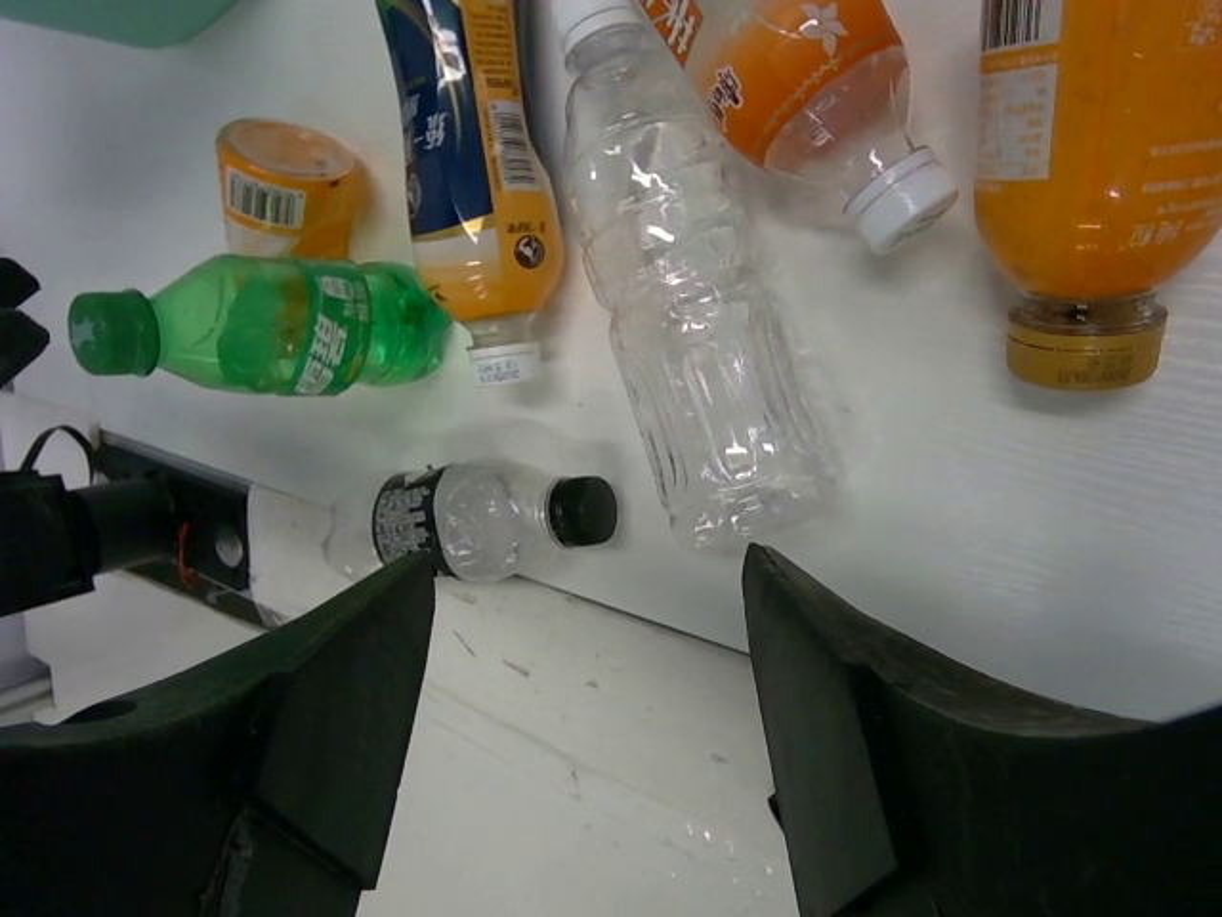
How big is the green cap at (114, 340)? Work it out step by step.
True span ≈ 2.8 cm
Endpoints: (114, 293), (114, 373)
Apparent span = 373 - 293 = 80 px
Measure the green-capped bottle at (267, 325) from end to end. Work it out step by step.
True span ≈ 15.4 cm
Endpoints: (69, 316), (445, 334)
Apparent span = √((445 - 69)² + (334 - 316)²) = 376 px
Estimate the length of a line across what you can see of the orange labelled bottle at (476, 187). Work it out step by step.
True span ≈ 5.5 cm
Endpoints: (408, 197), (546, 177)
Apparent span = √((546 - 408)² + (197 - 177)²) = 139 px
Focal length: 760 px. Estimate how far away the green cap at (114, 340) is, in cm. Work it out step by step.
Depth = focal length · true span / apparent span = 760 · 2.8 / 80 = 26.6 cm
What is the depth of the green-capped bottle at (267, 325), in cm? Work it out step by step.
Depth = focal length · true span / apparent span = 760 · 15.4 / 376 = 31.1 cm
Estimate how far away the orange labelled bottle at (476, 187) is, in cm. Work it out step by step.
Depth = focal length · true span / apparent span = 760 · 5.5 / 139 = 30.1 cm
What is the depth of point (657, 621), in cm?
35.0
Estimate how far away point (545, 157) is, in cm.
33.3
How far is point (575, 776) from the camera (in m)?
0.395
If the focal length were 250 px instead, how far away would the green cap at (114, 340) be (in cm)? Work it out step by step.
Depth = focal length · true span / apparent span = 250 · 2.8 / 80 = 8.8 cm
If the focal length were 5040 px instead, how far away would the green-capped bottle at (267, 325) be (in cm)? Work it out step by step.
Depth = focal length · true span / apparent span = 5040 · 15.4 / 376 = 206.4 cm
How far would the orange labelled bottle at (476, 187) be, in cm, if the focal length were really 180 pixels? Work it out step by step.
Depth = focal length · true span / apparent span = 180 · 5.5 / 139 = 7.1 cm
